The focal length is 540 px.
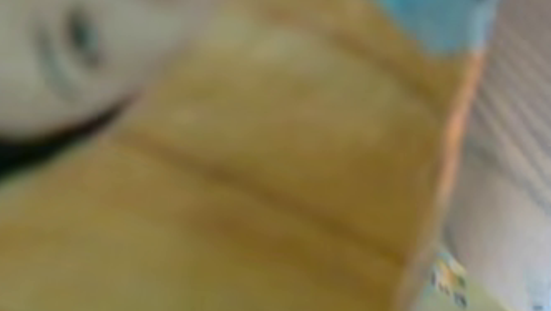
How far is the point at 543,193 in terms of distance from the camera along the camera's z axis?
261mm

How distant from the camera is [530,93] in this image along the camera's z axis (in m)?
0.260

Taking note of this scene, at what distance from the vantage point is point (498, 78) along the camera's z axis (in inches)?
10.81

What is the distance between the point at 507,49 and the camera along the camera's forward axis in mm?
268

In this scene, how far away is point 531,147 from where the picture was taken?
26.4 centimetres

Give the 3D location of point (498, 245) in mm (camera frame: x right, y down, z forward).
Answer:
(110, 44, 289)

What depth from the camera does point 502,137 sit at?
279mm

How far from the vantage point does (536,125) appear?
259 mm

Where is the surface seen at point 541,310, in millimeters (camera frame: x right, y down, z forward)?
(121, 71, 271)

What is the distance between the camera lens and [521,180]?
271 mm

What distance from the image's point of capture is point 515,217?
277 millimetres

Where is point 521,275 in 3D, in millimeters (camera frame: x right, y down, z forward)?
(116, 57, 279)
